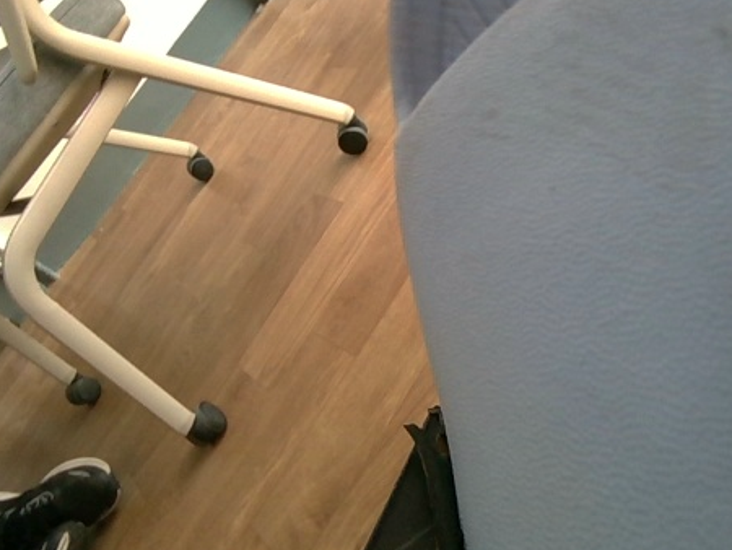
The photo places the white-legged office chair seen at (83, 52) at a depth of 66.0 cm.
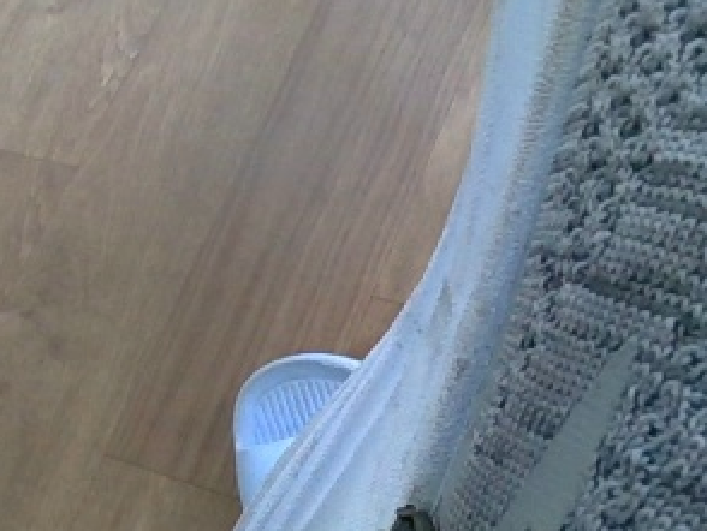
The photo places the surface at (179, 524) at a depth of 53.8 cm.
